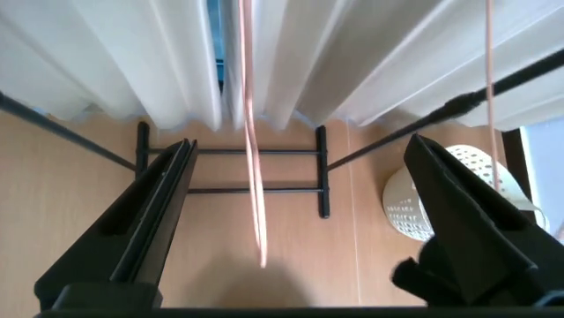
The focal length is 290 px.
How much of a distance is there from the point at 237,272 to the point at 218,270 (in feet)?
0.239

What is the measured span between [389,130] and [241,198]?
768 mm

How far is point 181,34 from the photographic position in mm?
648

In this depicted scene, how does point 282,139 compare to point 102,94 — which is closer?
point 102,94

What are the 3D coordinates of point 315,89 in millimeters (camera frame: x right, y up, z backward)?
(131, 246, -1050)

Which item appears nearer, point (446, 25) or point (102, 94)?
point (446, 25)

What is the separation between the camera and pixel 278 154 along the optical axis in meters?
1.269

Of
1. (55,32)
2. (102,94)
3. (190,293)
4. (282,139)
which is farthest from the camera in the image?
(282,139)

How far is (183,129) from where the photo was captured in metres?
1.224

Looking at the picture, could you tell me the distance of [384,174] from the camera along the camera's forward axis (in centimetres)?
133.5

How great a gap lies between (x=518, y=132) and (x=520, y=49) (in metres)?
0.870

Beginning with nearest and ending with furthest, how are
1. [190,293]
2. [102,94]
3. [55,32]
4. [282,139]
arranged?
1. [55,32]
2. [102,94]
3. [190,293]
4. [282,139]

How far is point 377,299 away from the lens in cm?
120.9

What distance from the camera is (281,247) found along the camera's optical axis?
119.1cm

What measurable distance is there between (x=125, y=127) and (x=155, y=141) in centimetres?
13.5

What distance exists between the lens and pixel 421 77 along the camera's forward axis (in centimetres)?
87.5

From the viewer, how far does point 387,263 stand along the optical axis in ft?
4.099

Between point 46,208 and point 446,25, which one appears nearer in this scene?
point 446,25

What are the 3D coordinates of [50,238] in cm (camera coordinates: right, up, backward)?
(-84.6, -29.8, -105.2)

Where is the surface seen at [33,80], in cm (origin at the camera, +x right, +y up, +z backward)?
(-72.3, 22.4, -84.0)

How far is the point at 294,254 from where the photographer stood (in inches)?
46.98

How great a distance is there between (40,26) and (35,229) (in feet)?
2.645

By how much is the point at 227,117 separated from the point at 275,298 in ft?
2.494
